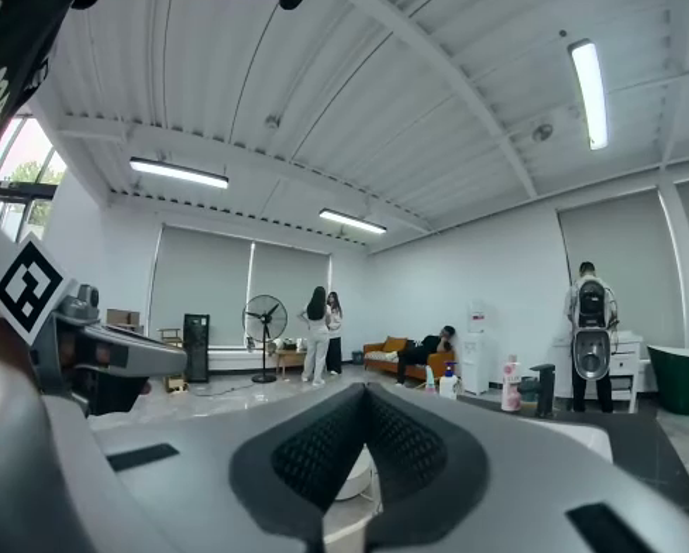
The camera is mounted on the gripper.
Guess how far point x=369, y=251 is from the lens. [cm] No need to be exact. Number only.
510
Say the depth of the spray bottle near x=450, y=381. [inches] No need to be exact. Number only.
24
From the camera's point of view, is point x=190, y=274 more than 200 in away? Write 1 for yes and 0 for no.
0
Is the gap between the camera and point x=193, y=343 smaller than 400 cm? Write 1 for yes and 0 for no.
1
